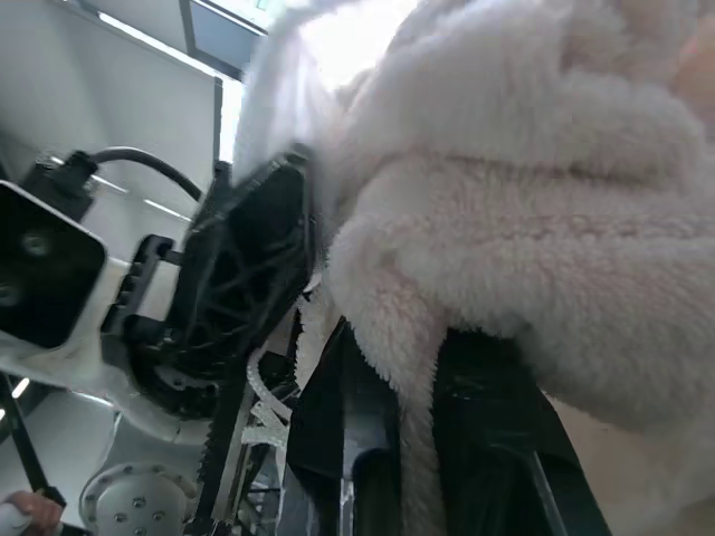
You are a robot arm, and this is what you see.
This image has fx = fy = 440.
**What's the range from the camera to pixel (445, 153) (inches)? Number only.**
2.5

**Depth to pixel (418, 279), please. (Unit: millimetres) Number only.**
61

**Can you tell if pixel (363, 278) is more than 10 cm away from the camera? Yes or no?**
no

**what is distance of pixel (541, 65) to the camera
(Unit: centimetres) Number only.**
5.6

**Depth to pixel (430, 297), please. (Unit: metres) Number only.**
0.061

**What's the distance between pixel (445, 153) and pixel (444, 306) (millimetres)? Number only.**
22

